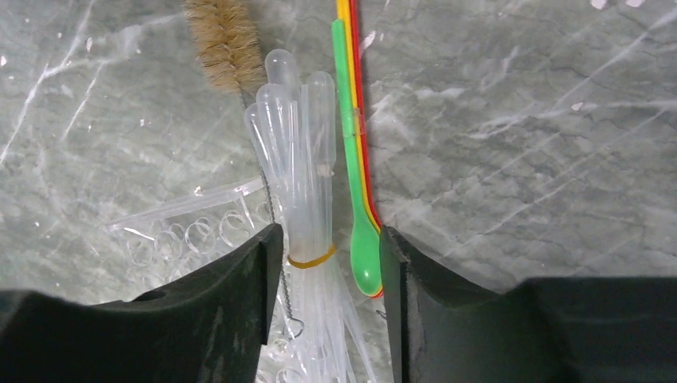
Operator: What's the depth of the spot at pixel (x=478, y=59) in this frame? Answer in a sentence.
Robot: The estimated depth of the spot at pixel (x=478, y=59) from the camera is 5.3 inches.
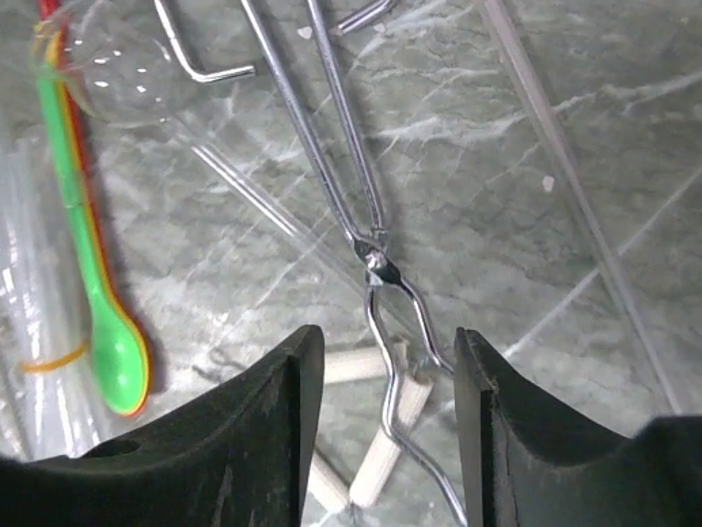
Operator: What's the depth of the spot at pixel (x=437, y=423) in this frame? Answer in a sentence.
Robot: The estimated depth of the spot at pixel (x=437, y=423) from the camera is 8.3 inches.
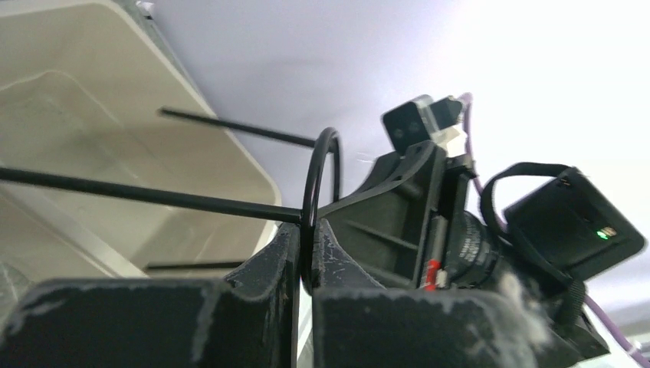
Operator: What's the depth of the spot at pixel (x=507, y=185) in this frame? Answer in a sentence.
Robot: The estimated depth of the spot at pixel (x=507, y=185) from the camera is 22.0 inches.
